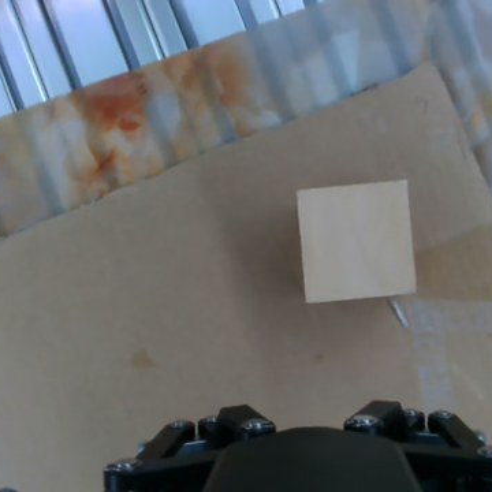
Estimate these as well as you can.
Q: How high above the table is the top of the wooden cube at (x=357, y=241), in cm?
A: about 6.9 cm
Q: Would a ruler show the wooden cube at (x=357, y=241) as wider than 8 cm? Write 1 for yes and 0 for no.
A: 0
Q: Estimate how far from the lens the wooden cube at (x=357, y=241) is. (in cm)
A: about 32.5 cm
